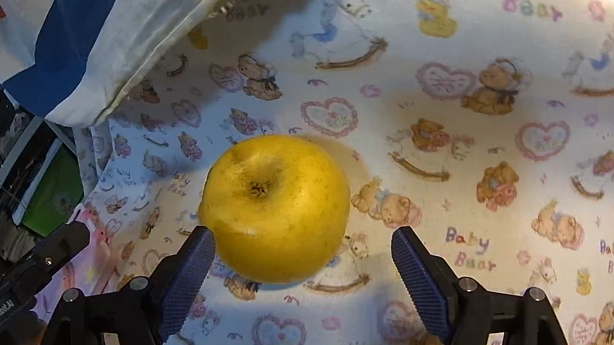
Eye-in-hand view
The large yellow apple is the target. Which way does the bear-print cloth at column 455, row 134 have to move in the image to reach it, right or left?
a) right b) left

b

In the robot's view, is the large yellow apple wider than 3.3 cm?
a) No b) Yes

b

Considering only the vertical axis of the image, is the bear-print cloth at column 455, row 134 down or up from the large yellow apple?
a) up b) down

a

